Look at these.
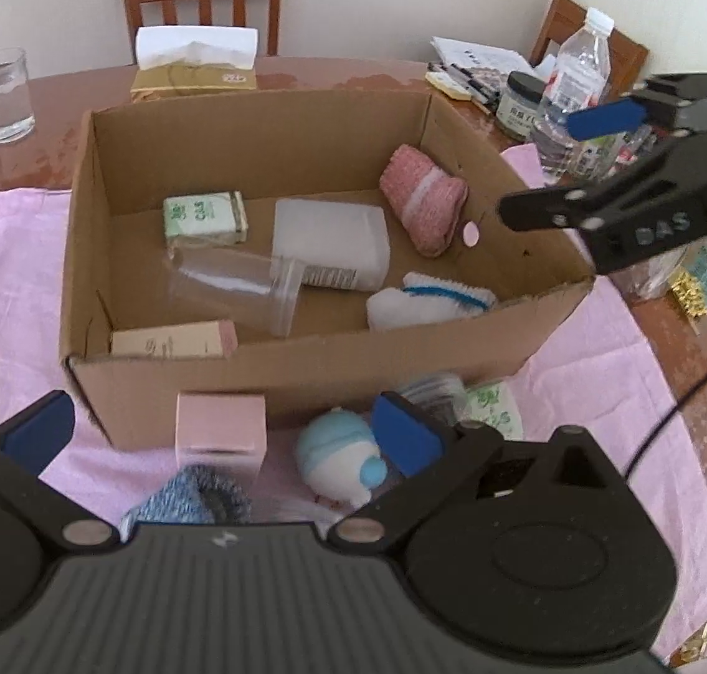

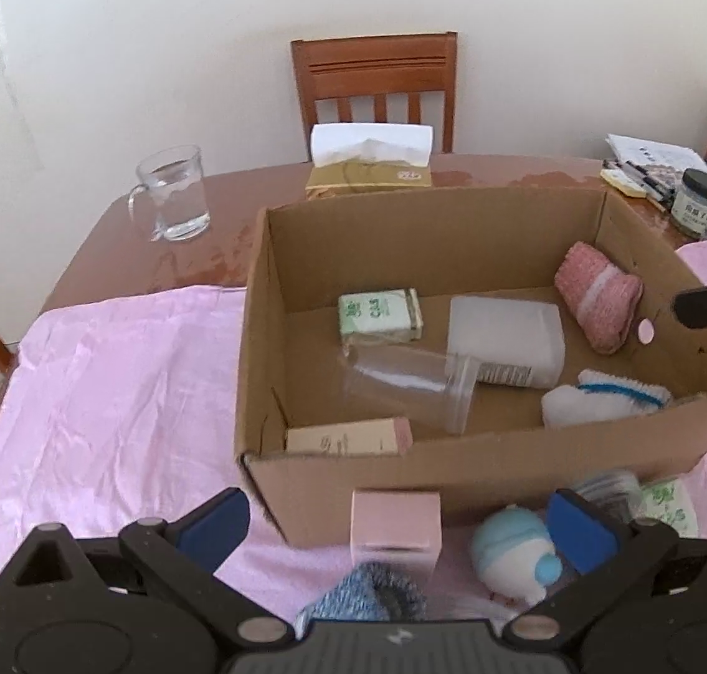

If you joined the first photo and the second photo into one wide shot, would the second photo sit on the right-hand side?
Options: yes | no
no
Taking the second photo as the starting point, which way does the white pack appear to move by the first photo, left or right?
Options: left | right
left
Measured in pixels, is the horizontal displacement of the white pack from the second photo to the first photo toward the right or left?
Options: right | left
left
